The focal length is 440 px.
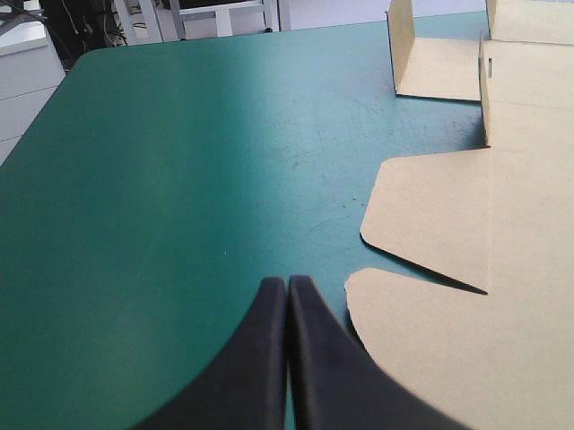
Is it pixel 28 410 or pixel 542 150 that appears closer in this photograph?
pixel 28 410

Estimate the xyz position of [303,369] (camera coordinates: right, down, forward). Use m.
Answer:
(0.003, 0.030, 0.076)

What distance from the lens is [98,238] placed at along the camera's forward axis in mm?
383

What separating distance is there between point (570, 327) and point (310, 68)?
1.404 feet

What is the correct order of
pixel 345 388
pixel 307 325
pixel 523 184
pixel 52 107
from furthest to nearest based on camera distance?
pixel 52 107 > pixel 523 184 > pixel 307 325 > pixel 345 388

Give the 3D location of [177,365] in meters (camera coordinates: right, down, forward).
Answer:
(-0.069, 0.112, 0.289)

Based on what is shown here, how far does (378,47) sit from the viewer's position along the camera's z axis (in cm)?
63.2

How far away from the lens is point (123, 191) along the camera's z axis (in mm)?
429

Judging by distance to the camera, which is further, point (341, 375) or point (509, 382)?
point (509, 382)

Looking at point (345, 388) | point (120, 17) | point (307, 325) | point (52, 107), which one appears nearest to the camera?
point (345, 388)

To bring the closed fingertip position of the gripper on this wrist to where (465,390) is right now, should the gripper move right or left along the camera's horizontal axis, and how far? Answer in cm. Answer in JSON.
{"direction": "right", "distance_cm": 10.5}

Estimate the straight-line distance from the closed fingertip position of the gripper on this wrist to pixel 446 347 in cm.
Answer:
20.3

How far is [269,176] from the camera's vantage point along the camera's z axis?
0.429m

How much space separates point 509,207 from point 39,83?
51.02 inches

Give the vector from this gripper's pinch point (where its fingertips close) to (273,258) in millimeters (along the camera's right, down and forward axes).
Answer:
(-10, 20, 230)

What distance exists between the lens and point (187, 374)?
284 millimetres

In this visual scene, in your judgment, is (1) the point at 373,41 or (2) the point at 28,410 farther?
(1) the point at 373,41

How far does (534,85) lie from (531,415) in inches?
15.50

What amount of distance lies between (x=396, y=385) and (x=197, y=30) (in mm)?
2266

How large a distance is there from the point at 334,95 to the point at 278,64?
11.8cm

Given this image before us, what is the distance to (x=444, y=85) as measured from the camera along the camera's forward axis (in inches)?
21.08

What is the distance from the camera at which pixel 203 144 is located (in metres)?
0.480

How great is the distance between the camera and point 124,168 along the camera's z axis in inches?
17.96

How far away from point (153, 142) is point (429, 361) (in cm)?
35.2

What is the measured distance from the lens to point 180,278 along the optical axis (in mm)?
343

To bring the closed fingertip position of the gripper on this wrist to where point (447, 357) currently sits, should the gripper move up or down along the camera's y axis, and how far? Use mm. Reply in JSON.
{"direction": "down", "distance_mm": 71}

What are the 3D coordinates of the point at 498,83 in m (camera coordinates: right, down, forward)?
(0.251, -0.128, 0.525)
